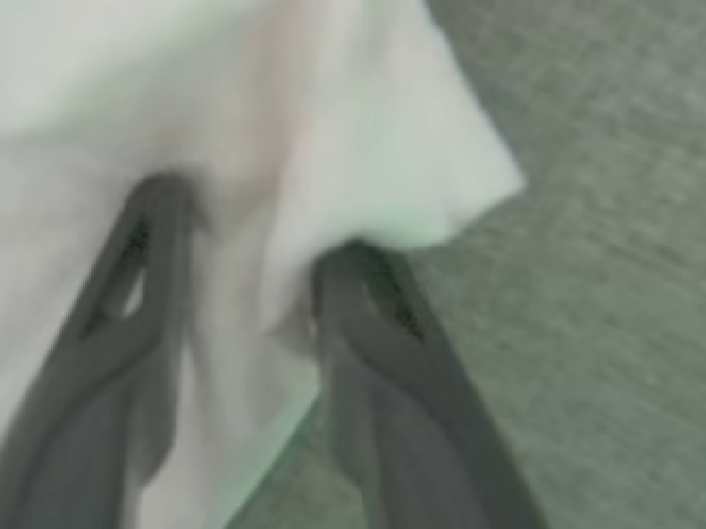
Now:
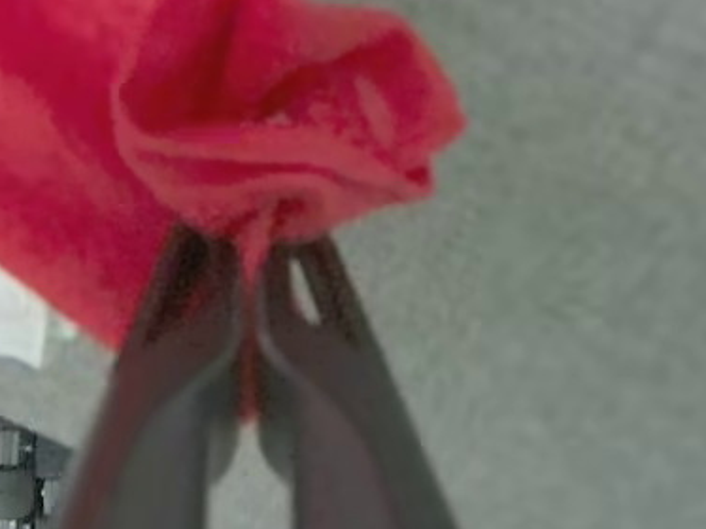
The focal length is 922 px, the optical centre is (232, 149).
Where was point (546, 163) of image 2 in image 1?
out of view
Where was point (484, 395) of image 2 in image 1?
out of view
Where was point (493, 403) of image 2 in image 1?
out of view
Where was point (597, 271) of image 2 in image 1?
out of view
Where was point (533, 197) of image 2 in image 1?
out of view
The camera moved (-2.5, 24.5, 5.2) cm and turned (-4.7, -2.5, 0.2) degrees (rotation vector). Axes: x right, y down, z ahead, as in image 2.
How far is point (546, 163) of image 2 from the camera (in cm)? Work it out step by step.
Same point in image 1: out of view, so can't triangulate
Depth ≈ 13.0 cm
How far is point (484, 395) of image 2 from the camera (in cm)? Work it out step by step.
Same point in image 1: out of view, so can't triangulate
Depth ≈ 14.6 cm
